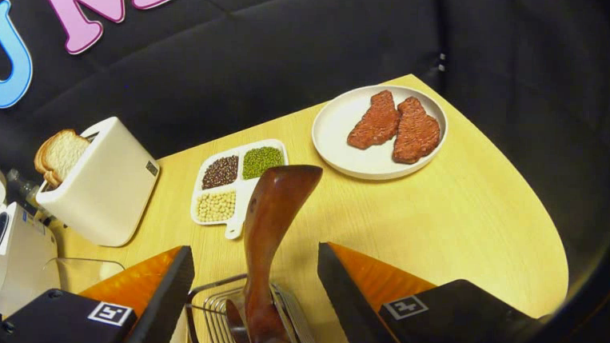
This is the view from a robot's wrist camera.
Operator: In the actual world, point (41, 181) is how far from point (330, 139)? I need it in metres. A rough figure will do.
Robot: Close to 0.88 metres.
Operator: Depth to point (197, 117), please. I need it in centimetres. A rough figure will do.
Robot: I'd say 55 centimetres.
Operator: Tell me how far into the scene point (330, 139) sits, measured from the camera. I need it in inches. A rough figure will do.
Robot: Estimated at 15 inches.
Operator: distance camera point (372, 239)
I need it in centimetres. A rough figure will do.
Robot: Point (372, 239) sits about 27 centimetres away.
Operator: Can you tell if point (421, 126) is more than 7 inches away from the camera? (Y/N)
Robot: Y
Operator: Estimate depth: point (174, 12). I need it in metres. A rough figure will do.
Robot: Its depth is about 0.36 metres.
